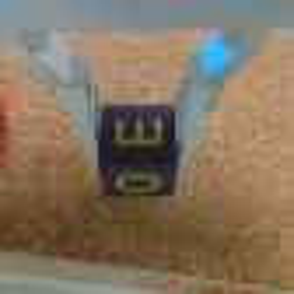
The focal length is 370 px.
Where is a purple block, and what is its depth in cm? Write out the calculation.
Position in the image: (138, 148)
Edges: (99, 150), (176, 150)
Apparent size = 176 − 99 = 77 px
Real size ≈ 3.8 cm
Depth = focal length × real size ÷ apparent size = 370 × 3.8 ÷ 77 = 18.3 cm
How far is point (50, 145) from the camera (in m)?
0.232
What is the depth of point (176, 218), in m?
0.222
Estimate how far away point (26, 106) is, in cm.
24.5
